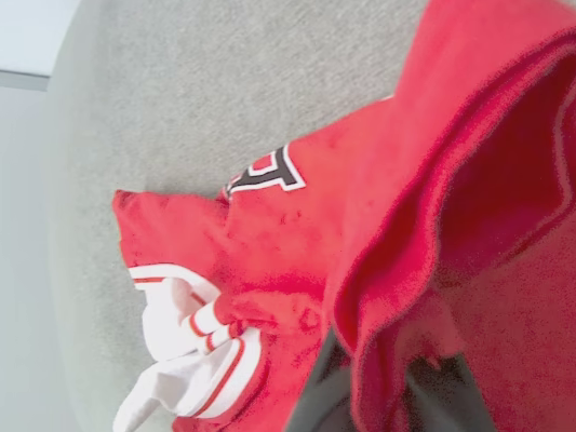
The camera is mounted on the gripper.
1. Find the distance between the spot at pixel x=27, y=350 and the camera. Tell me briefly.
Around 0.938 meters.
2. closer one? the spot at pixel x=142, y=136 / the spot at pixel x=95, y=78
Tell me briefly.
Pretty sure it's the spot at pixel x=142, y=136.
3. What is the depth value of the spot at pixel x=251, y=44? Tell me briefly.
I'd estimate 0.286 meters.
4. Estimate the distance from the camera to the spot at pixel x=286, y=105. Tell me briefly.
Maybe 0.260 meters.
5. If I'm looking through this camera, how far away is the spot at pixel x=243, y=404? Tell me briefly.
0.288 meters.
6. what is distance of the spot at pixel x=128, y=116 to the camera
Tell me briefly.
Close to 0.437 meters.
